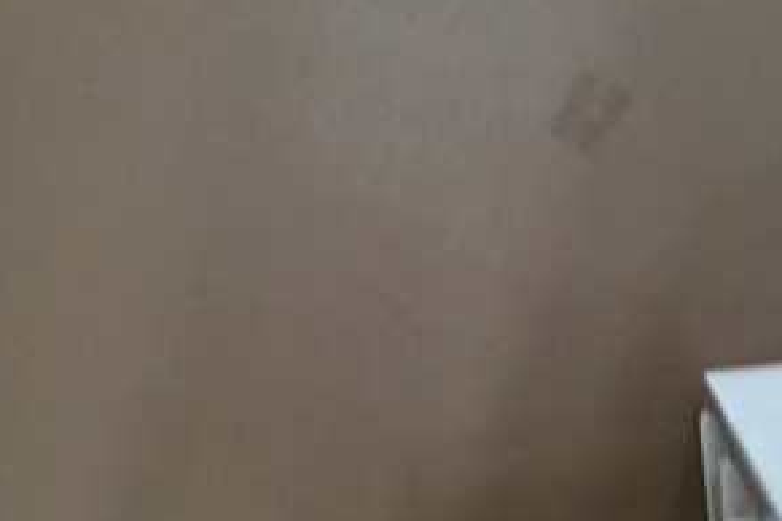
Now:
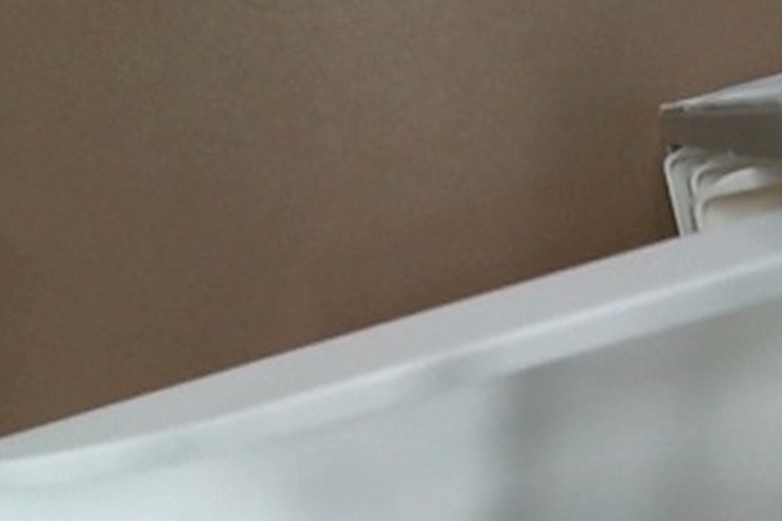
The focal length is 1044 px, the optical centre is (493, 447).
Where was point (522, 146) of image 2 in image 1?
[588, 381]
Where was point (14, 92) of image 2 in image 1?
[180, 278]
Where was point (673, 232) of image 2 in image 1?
[700, 464]
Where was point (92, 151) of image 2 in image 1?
[236, 333]
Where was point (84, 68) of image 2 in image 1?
[240, 269]
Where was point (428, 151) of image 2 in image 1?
[511, 374]
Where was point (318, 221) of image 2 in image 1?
[412, 414]
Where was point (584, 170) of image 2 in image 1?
[635, 407]
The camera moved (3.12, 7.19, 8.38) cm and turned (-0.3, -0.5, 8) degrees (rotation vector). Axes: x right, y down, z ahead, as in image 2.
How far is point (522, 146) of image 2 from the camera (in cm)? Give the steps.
Match in image 1: (588, 381)
Lens distortion: small
With the camera's turn undone = (588, 381) rotated by (0.3, 0.5, -8) degrees = (587, 362)
Shift in y = 362 - 146 = 216 px
Pixels from centre = 362 - 447 = -85 px
Depth = (focal length * move down - pixels from centre * move ahead) / shift = (1044 * 7.19 - (-85) * 8.38) / 216 = (7506.36 - (-712.3)) / 216 = 8218.66 / 216 = 38.0 cm
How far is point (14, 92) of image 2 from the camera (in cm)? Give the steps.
Match in image 1: (180, 278)
Lens distortion: small
With the camera's turn undone = (180, 278) rotated by (0.3, 0.5, -8) degrees = (169, 317)
Shift in y = 317 - 92 = 225 px
Pixels from centre = 317 - 447 = -130 px
Depth = (focal length * move down - pixels from centre * move ahead) / shift = (1044 * 7.19 - (-130) * 8.38) / 225 = (7506.36 - (-1089.4)) / 225 = 8595.76 / 225 = 38.2 cm
